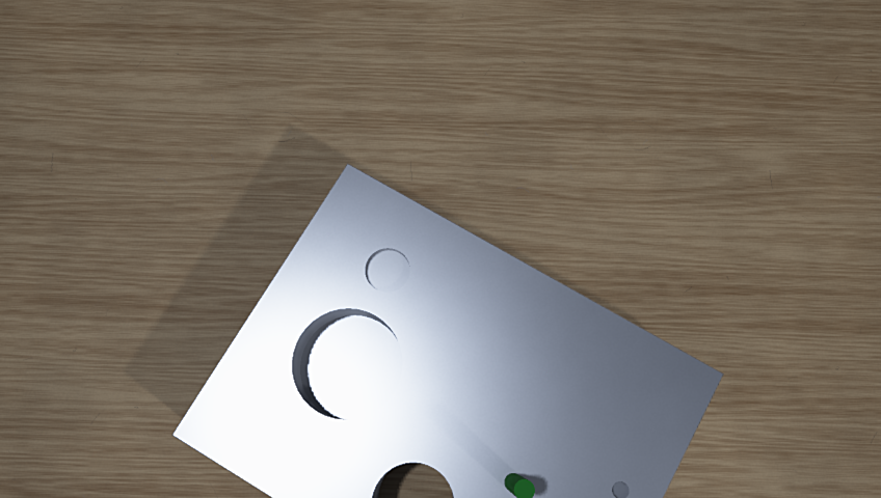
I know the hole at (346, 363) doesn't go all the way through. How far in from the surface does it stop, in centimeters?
1.9

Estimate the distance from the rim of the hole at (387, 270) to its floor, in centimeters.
0.4

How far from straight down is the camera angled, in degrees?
13

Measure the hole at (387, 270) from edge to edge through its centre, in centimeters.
1.7

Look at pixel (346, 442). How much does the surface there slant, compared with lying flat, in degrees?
0

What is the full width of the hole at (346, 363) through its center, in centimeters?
4.1

